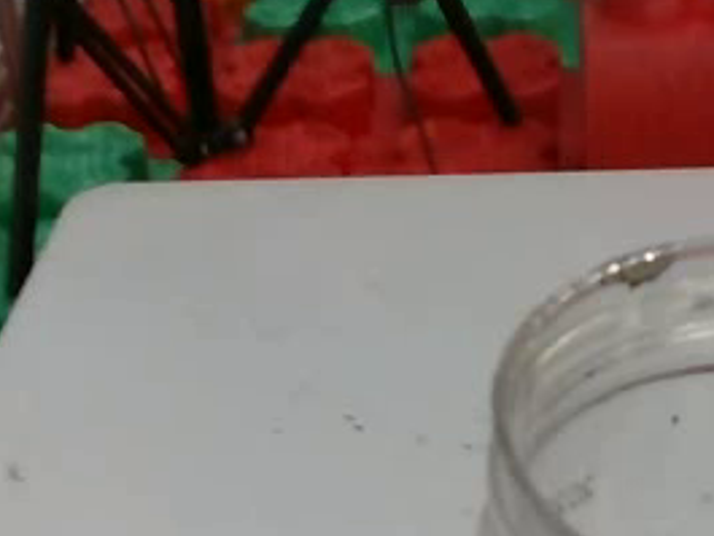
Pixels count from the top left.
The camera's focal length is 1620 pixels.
How far is the surface at x=313, y=4 to the surface at x=76, y=329? No need to be exact. Tell me briefly.
Answer: 34 centimeters or so.
Estimate the camera's range to the surface at x=313, y=4. No need to be exact. Answer in a sentence.
Answer: The camera is 111 centimeters from the surface at x=313, y=4.
Which lies at a shorter distance from the camera: the surface at x=76, y=329 or the surface at x=246, y=20? Answer in a sentence.
Answer: The closer one is the surface at x=76, y=329.
Checking: how far is the surface at x=532, y=276 from my camera right now? No need to be exact. Tell me briefly.
Answer: Roughly 88 centimeters.
Guess how far the surface at x=198, y=222 is from the lens. No need to be exact. Answer in a sentence.
Answer: The camera is 96 centimeters from the surface at x=198, y=222.
What's the camera depth reading for the surface at x=230, y=28? No need to be exact. Tell me briefly.
Answer: Roughly 142 centimeters.
